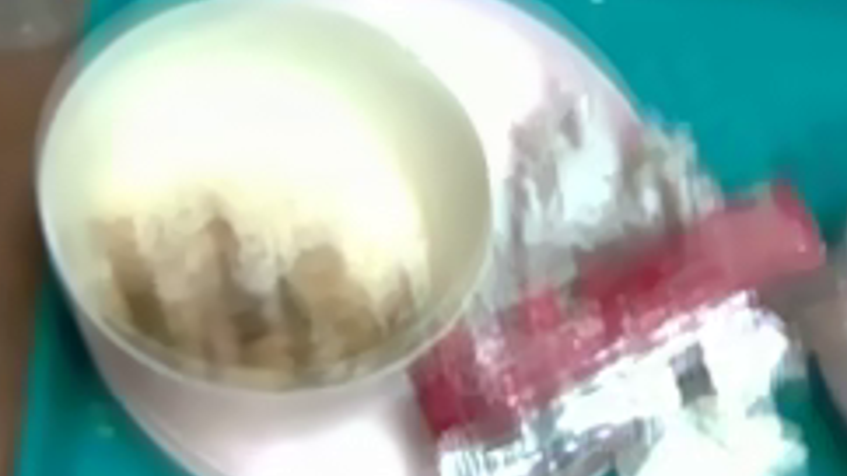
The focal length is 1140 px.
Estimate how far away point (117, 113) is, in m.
0.311
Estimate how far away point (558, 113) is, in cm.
36.6
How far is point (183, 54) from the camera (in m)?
0.318
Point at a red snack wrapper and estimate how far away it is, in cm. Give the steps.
Position in the image: (502, 365)
Endpoints: (420, 409), (808, 213)
Apparent span = sqrt((808 - 420)^2 + (409 - 213)^2) = 435 px
Physical span ≈ 12.2 cm
Depth = focal length * physical span / apparent span = 1140 * 12.2 / 435 = 32.0 cm
